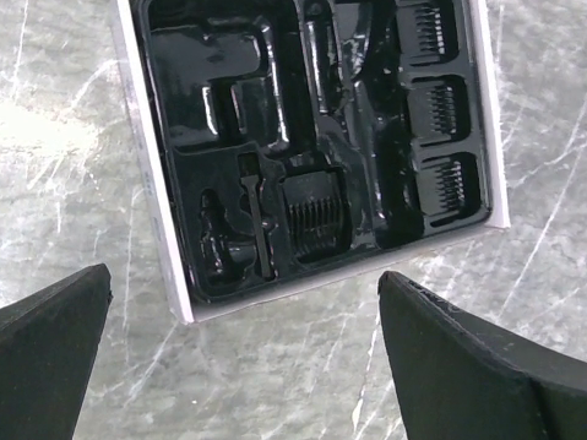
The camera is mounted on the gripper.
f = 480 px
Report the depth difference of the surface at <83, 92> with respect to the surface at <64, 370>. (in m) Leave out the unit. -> 0.197
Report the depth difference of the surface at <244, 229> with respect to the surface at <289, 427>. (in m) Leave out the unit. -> -0.084
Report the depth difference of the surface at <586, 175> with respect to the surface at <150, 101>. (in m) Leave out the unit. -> 0.260
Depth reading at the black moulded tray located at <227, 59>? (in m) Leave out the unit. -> 0.339
